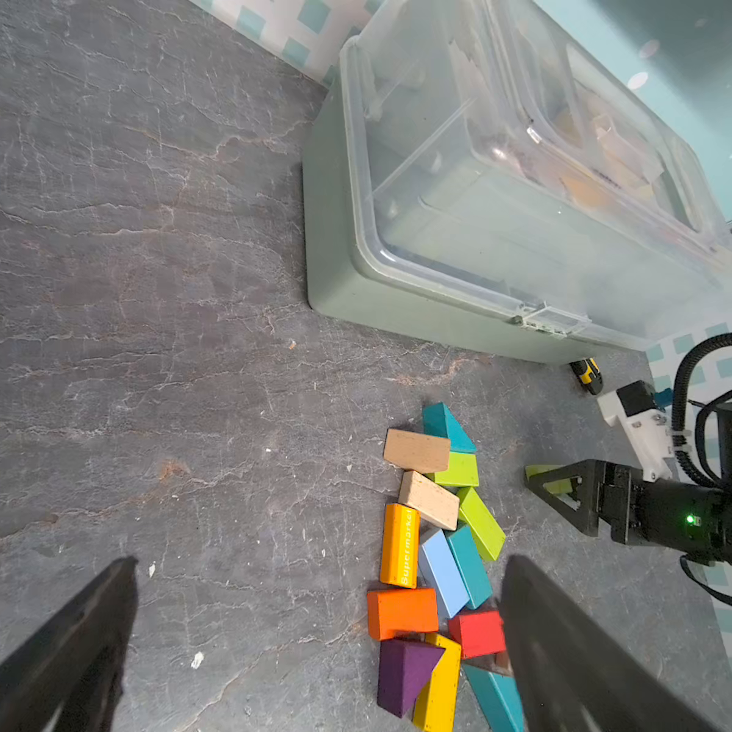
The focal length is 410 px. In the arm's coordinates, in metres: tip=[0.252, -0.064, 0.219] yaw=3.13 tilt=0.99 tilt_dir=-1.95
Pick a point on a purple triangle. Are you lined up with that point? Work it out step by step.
Purple triangle: at (409, 659)
Spot straight below the gripper: (159, 565)
Gap right in the image ≈ 0.179 m
Gap up in the image ≈ -0.060 m
Image right, in the arm's axes = (cos(yaw), sin(yaw)) = (cos(3.13), sin(3.13)) = (-1.000, 0.012)
Image up, in the arm's axes = (-sin(yaw), cos(yaw)) = (-0.012, -1.000)
Move = gap right * image right + gap up * image up = 0.179 * (-1.000, 0.012) + (-0.060) * (-0.012, -1.000) = (-0.178, 0.062) m
Goal = tip + move = (0.252, -0.064) + (-0.178, 0.062) = (0.074, -0.002) m
Distance to move = sqrt((-0.178)^2 + 0.062^2) = 0.188 m
Lined up (within 0.02 m)? 0.188 >= 0.02, so no
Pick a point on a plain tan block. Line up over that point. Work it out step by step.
Plain tan block: at (421, 453)
Spot straight below the gripper: (159, 565)
Gap right in the image ≈ 0.211 m
Gap up in the image ≈ 0.083 m
Image right, in the arm's axes = (cos(yaw), sin(yaw)) = (cos(3.13), sin(3.13)) = (-1.000, 0.012)
Image up, in the arm's axes = (-sin(yaw), cos(yaw)) = (-0.012, -1.000)
Move = gap right * image right + gap up * image up = 0.211 * (-1.000, 0.012) + 0.083 * (-0.012, -1.000) = (-0.212, -0.080) m
Goal = tip + move = (0.252, -0.064) + (-0.212, -0.080) = (0.040, -0.144) m
Distance to move = sqrt((-0.212)^2 + (-0.080)^2) = 0.227 m
Lined up to begin with (within 0.02 m)? 0.227 >= 0.02, so no
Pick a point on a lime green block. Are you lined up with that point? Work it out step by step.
Lime green block: at (474, 512)
Spot straight below the gripper: (159, 565)
Gap right in the image ≈ 0.282 m
Gap up in the image ≈ 0.040 m
Image right, in the arm's axes = (cos(yaw), sin(yaw)) = (cos(3.13), sin(3.13)) = (-1.000, 0.012)
Image up, in the arm's axes = (-sin(yaw), cos(yaw)) = (-0.012, -1.000)
Move = gap right * image right + gap up * image up = 0.282 * (-1.000, 0.012) + 0.040 * (-0.012, -1.000) = (-0.282, -0.037) m
Goal = tip + move = (0.252, -0.064) + (-0.282, -0.037) = (-0.030, -0.101) m
Distance to move = sqrt((-0.282)^2 + (-0.037)^2) = 0.284 m
Lined up (within 0.02 m)? 0.284 >= 0.02, so no
